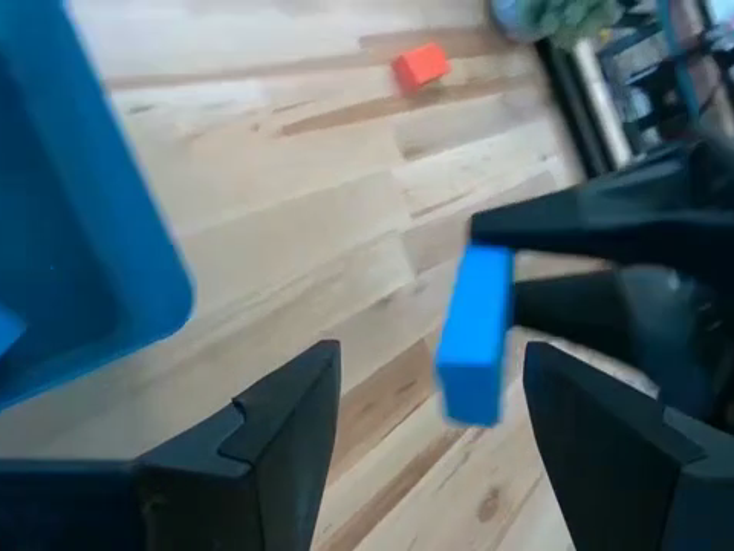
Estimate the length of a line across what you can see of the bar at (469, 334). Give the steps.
True size ≈ 1.8 cm
Endpoints: (442, 331), (505, 338)
Size in pixels = sqrt((505 - 442)^2 + (338 - 331)^2) = 63 px
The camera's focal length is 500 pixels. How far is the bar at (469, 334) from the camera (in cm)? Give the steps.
Distance = focal length * true size / size in pixels = 500 * 1.8 / 63 = 14.3 cm
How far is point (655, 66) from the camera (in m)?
2.53
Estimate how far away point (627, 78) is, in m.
2.64
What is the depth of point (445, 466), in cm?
38.8
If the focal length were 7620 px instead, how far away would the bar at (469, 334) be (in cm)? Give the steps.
Distance = focal length * true size / size in pixels = 7620 * 1.8 / 63 = 217.7 cm
